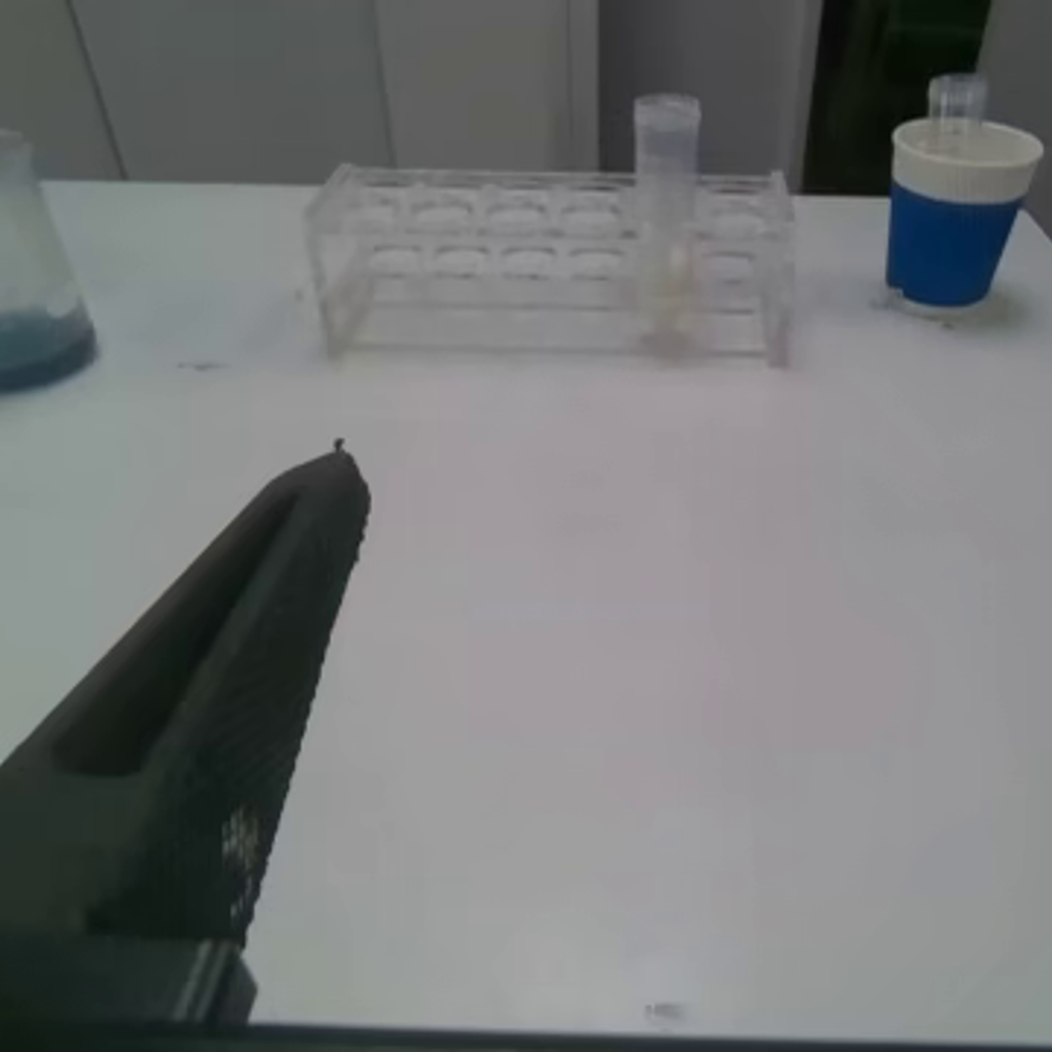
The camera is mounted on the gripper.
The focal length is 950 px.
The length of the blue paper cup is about 3.7 inches.
